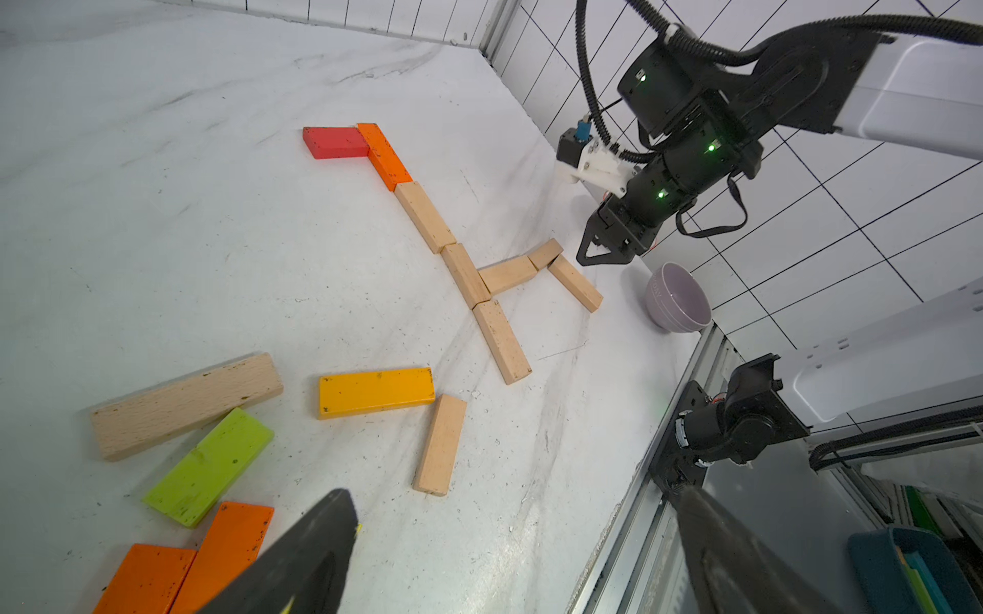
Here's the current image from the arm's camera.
1. is the green block located at (206, 472) thinner than 5 centimetres across
Yes.
2. What's the 3D distance the yellow block located at (356, 393) to the pale wood block located at (435, 469)? (Unit: cm) Just the number.
8.5
3. How long would the yellow block located at (356, 393) be if I held it up to a ruler? (Unit: cm) Just the number.
8.9
4. Next: the bowl or the green block located at (206, 472), which is closer to the camera?
green block
5. Determine the distance from the bowl located at (684, 314) to the green block located at (206, 472). (Unit: cm) Just the number.
55.1
